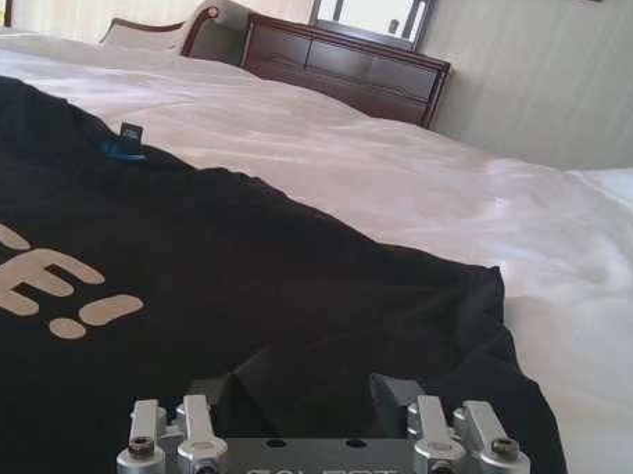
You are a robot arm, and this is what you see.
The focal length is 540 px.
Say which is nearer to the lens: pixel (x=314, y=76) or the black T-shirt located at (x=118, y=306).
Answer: The black T-shirt located at (x=118, y=306) is closer.
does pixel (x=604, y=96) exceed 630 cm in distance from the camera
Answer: no
